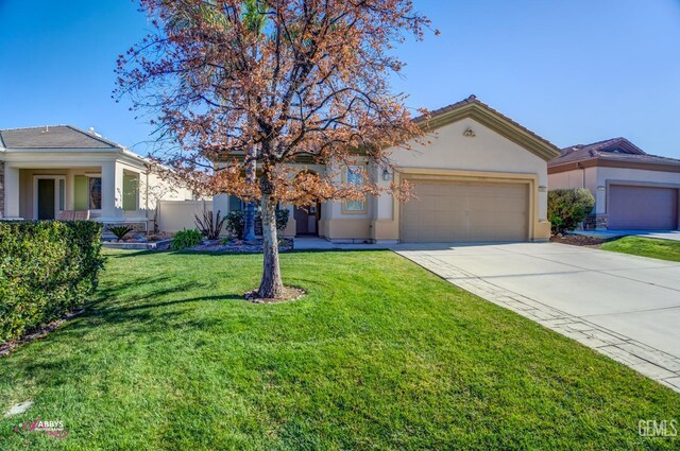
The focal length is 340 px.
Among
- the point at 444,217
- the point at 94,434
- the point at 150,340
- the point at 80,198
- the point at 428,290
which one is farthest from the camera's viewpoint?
the point at 80,198

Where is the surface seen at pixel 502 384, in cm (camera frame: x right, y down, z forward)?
(158, 155, 330)

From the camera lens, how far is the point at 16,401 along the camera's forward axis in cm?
294

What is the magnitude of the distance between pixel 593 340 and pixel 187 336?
16.5ft

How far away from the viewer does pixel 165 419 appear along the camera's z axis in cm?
277

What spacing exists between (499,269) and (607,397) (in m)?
5.46

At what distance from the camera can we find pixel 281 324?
4488 millimetres

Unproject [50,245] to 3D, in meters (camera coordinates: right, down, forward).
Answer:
(-3.88, 0.27, 4.55)

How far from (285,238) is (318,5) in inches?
396

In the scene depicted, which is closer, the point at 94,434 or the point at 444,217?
the point at 94,434

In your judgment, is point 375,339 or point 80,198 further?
point 80,198

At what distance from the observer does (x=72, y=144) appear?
1507 cm

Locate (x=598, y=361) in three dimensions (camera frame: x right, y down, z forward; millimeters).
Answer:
(2824, 1484, 3703)

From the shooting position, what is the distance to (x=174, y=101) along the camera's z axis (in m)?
5.00

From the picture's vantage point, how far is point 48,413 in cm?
280

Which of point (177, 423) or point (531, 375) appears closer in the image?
point (177, 423)

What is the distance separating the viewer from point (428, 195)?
1319 cm

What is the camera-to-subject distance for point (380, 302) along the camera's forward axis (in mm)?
5387

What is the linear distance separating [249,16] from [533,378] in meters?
8.66

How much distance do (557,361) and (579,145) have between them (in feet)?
80.7

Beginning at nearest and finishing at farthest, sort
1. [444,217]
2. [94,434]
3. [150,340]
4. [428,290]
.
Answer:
[94,434], [150,340], [428,290], [444,217]

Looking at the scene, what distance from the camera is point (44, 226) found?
4.50 m

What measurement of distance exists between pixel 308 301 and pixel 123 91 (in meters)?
4.08
